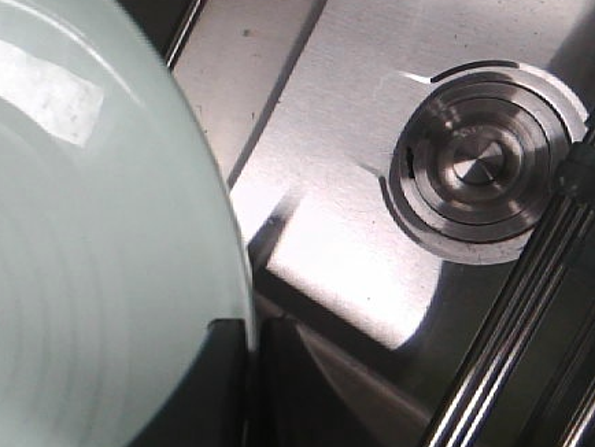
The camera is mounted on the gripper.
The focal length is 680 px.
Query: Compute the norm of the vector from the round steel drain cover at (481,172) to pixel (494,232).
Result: ~42 mm
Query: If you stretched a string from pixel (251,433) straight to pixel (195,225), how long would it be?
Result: ~48 mm
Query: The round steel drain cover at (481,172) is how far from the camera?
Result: ~459 mm
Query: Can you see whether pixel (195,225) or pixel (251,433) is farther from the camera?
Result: Pixel (195,225)
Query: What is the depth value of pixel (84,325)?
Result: ~147 mm
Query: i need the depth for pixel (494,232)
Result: ~449 mm
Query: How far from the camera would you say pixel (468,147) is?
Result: ~464 mm
